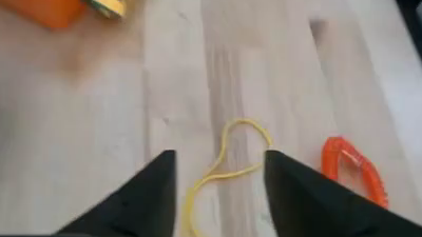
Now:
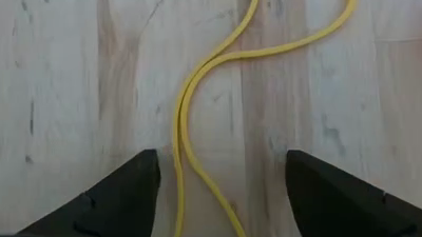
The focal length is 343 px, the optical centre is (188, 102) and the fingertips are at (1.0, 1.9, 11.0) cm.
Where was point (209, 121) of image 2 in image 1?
[203, 214]
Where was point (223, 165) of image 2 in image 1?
out of view
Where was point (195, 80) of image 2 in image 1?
[195, 190]
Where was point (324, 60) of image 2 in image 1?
[258, 180]
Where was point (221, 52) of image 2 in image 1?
[207, 175]
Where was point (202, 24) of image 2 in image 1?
[197, 162]
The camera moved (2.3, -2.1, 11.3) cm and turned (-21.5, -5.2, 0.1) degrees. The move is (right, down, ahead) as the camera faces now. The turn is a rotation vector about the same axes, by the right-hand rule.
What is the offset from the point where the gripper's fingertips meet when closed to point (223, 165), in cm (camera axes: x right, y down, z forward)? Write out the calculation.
In image 1: out of view, so can't triangulate
Depth by eye ≈ 11.4 cm
Right of the camera = (x − centre x) × depth / focal length = (223 − 188) × 11.4 / 343 = 1.2 cm
Down from the camera = (y − centre y) × depth / focal length = (165 − 102) × 11.4 / 343 = 2.1 cm
Offset = (right, down, depth) − fingertips = (1.2, 2.1, 11.4) − (1.0, 1.9, 11.0) = (0.2, 0.2, 0.4) cm
Between the fingers? yes
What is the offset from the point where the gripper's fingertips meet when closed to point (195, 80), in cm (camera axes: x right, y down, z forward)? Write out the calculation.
In image 1: (195, 190)
Lens distortion: small
With the camera's turn undone = (195, 190) rotated by (21.5, 5.2, -0.1) degrees = (226, 59)
Disparity in x = 226 − 195 = 31 px
Pixels from centre = 226 − 188 = 38 px
Depth = (focal length × move right − pixels from centre × move ahead) / disparity = (343 × 2.3 − 38 × 11.3) / 31 = (788.9 − 429.4) / 31 = 359.5 / 31 = 11.6 cm
Right of the camera = (x − centre x) × depth / focal length = (195 − 188) × 11.6 / 343 = 0.2 cm
Down from the camera = (y − centre y) × depth / focal length = (80 − 102) × 11.6 / 343 = -0.7 cm
Offset = (right, down, depth) − fingertips = (0.2, -0.7, 11.6) − (1.0, 1.9, 11.0) = (-0.8, -2.6, 0.6) cm
Between the fingers? no
